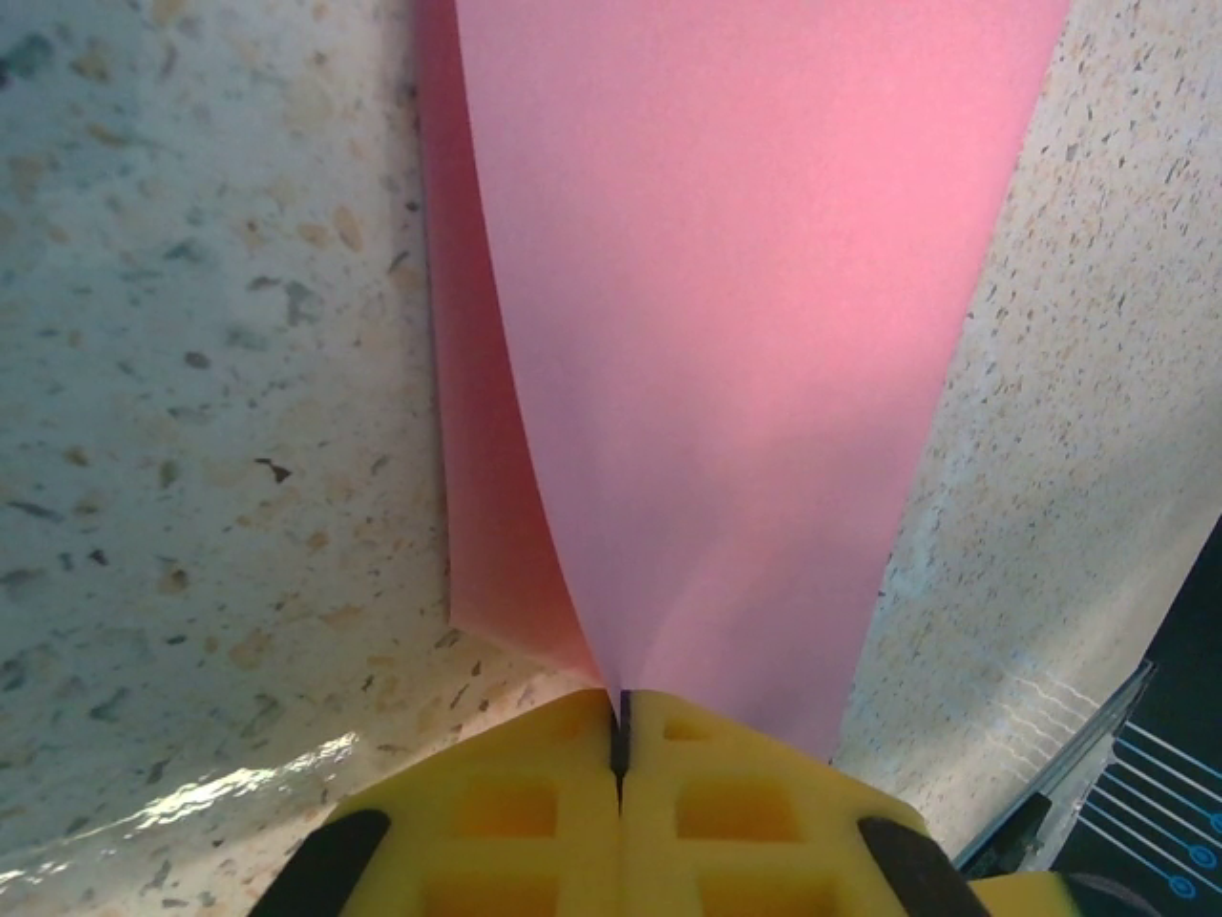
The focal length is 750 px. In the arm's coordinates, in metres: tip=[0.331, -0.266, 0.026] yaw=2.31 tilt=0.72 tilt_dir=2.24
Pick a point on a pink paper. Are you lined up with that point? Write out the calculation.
Pink paper: at (739, 195)
Spot straight below the gripper: (565, 678)
Error right in the picture ≈ 0.031 m
Error up in the picture ≈ 0.059 m
Picture right, in the arm's axes = (cos(yaw), sin(yaw)) = (cos(2.31), sin(2.31)) = (-0.674, 0.739)
Picture up, in the arm's axes = (-sin(yaw), cos(yaw)) = (-0.739, -0.674)
Move = error right × picture right + error up × picture up = 0.031 × (-0.674, 0.739) + 0.059 × (-0.739, -0.674) = (-0.064, -0.017) m
New position = tip + move = (0.331, -0.266) + (-0.064, -0.017) = (0.267, -0.283) m
Length of the move = √((-0.064)² + (-0.017)²) = 0.066 m
Lined up (within 0.02 m)? 0.066 ≥ 0.02, so no
